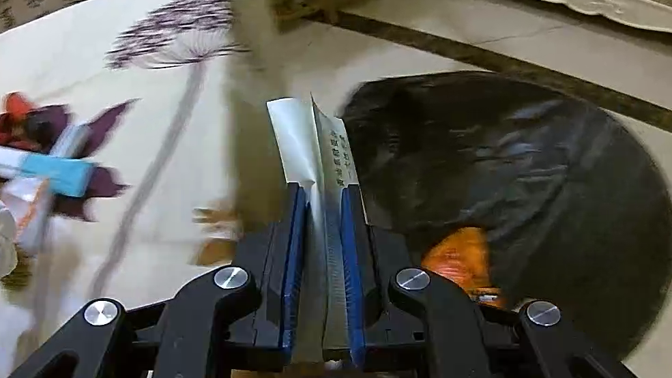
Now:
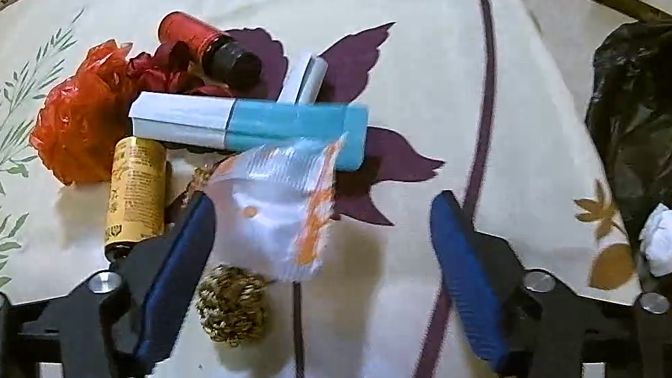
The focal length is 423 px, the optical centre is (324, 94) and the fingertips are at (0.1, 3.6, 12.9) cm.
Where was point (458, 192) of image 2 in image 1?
[127, 204]
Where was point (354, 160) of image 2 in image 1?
[70, 189]
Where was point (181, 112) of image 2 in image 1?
out of view
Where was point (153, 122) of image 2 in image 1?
out of view
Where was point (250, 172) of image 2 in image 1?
[8, 191]
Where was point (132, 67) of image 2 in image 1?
out of view
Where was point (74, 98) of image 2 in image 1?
out of view
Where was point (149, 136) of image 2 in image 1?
out of view
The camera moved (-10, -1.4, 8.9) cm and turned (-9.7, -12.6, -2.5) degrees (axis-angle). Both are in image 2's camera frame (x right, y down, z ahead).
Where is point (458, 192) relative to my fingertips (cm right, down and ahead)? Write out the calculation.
Same point in image 1: (127, 204)
Lens distortion: too large to triangulate
Depth ≈ 13.3 cm
Right of the camera ≈ 4.5 cm
Down from the camera ≈ 3.2 cm
From the fingertips = (right, down, depth) - fingertips = (4.5, 3.2, 13.3) - (0.1, 3.6, 12.9) = (4.4, -0.4, 0.4) cm
Between the fingers? maybe
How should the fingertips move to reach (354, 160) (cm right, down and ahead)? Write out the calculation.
Same point in image 1: (70, 189)
Lens distortion: too large to triangulate
Depth ≈ 14.1 cm
Right of the camera = (x - centre x) · depth / focal length = (354 - 324) · 14.1 / 423 = 1.0 cm
Down from the camera = (y - centre y) · depth / focal length = (160 - 94) · 14.1 / 423 = 2.2 cm
From the fingertips = (right, down, depth) - fingertips = (1.0, 2.2, 14.1) - (0.1, 3.6, 12.9) = (0.9, -1.4, 1.2) cm
Between the fingers? no
